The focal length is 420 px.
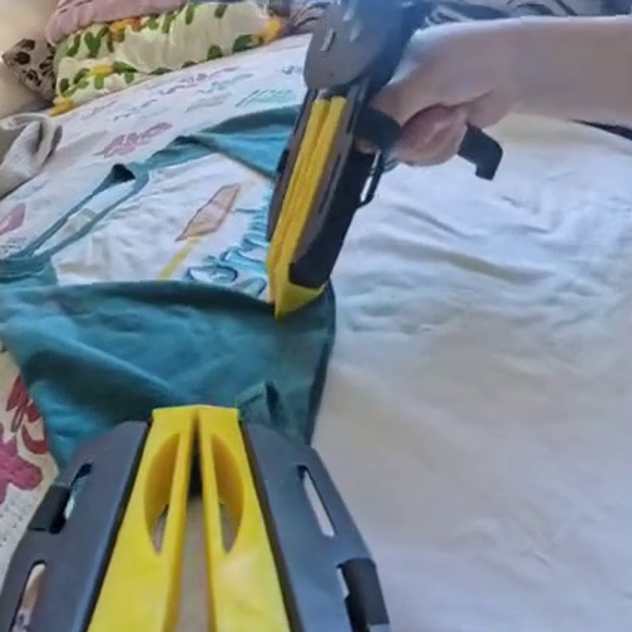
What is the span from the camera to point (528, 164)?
0.410m

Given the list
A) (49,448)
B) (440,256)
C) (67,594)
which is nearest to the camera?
(67,594)

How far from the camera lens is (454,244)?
1.029ft

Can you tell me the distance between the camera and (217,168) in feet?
1.519

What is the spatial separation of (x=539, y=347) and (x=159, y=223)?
1.089 feet

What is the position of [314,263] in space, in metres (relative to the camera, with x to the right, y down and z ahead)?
(0.000, -0.028, 0.228)

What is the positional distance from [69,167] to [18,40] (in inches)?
75.98

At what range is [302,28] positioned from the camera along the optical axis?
56.01 inches

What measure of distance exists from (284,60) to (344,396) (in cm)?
95.3

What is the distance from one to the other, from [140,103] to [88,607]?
42.73 inches

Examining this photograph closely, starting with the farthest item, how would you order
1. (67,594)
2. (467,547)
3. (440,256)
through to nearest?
(440,256)
(467,547)
(67,594)

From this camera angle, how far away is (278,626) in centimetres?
5.7

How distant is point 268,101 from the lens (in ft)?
2.120

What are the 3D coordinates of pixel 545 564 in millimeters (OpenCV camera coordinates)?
(96, 87, 135)

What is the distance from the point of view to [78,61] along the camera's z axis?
1378 millimetres

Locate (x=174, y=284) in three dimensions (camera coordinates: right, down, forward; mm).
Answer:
(-99, -24, 288)

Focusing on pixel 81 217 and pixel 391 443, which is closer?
pixel 391 443

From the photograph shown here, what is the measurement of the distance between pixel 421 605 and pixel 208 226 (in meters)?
0.330

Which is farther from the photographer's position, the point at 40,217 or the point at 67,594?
the point at 40,217

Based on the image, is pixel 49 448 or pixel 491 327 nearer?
pixel 49 448

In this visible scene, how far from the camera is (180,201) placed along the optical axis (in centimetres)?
40.9

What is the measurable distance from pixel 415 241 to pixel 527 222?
0.335 ft

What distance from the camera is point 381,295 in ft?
0.912
